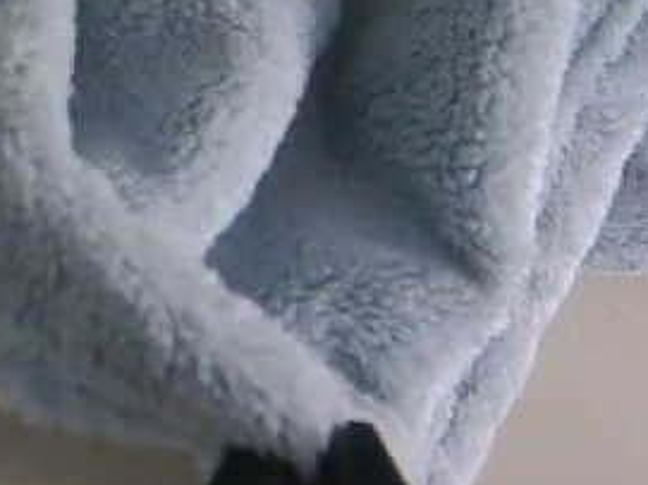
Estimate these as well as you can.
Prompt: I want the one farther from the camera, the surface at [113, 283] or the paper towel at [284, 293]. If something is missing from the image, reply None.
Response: None

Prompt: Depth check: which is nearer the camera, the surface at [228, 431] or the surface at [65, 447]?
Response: It looks like the surface at [228, 431] is nearer.

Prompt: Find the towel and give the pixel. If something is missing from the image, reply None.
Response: [340, 80]

